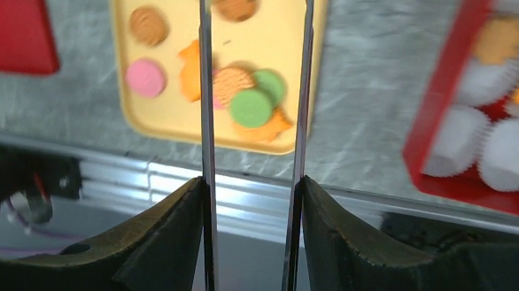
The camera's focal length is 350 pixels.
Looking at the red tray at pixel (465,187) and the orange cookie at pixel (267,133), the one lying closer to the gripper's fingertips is the orange cookie.
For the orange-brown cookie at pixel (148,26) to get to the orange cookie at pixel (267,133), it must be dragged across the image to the right.
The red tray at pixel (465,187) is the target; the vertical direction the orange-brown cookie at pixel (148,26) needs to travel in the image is down.
